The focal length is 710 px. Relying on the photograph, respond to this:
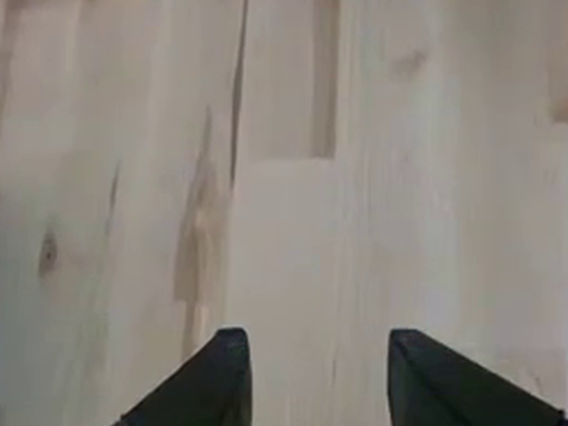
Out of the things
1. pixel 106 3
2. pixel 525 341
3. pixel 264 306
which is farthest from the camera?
pixel 106 3

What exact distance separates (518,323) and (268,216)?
108mm

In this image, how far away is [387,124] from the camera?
305 millimetres

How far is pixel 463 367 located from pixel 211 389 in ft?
0.11

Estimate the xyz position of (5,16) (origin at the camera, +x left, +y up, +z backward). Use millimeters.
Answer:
(145, 101, -364)

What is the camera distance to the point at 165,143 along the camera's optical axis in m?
0.32

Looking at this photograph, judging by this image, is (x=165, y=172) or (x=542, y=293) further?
(x=165, y=172)

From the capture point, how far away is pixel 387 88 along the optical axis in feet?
1.02

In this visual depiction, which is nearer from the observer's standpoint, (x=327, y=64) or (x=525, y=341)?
(x=525, y=341)

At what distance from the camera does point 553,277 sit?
0.892 ft

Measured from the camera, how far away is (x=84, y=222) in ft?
1.04

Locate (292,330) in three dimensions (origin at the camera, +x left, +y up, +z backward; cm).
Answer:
(-0.3, -4.7, -28.3)

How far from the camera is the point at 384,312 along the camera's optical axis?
0.28m

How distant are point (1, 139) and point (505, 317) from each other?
243 mm

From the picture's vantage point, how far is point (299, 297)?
0.29m

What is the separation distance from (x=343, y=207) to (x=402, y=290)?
1.67 inches

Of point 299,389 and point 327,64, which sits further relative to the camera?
point 327,64

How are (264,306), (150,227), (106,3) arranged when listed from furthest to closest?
(106,3) → (150,227) → (264,306)

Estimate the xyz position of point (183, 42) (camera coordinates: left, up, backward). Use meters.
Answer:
(0.048, 0.080, -0.338)

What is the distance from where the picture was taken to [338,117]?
0.31 m

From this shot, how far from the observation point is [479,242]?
0.28m

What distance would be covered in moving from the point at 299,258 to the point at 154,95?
4.18 inches

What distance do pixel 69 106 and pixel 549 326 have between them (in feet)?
0.77
